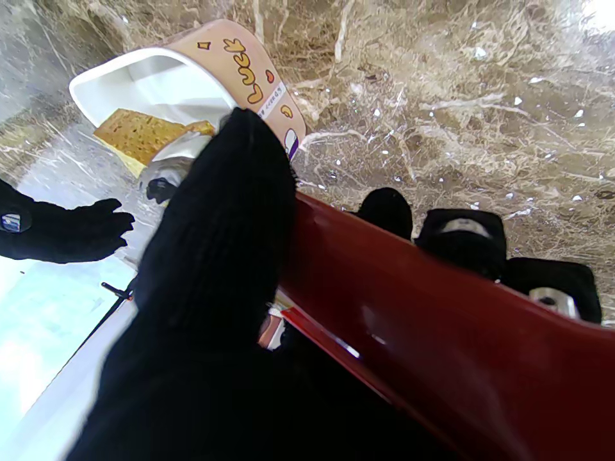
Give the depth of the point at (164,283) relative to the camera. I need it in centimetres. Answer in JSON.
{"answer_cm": 6.3}
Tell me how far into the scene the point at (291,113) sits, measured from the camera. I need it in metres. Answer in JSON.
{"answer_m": 0.248}
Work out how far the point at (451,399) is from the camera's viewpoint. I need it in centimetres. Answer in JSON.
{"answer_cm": 6.3}
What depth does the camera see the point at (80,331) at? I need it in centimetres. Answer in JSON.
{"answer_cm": 263.4}
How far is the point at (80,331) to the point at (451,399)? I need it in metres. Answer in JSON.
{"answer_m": 3.129}
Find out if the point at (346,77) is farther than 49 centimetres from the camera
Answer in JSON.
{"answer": false}
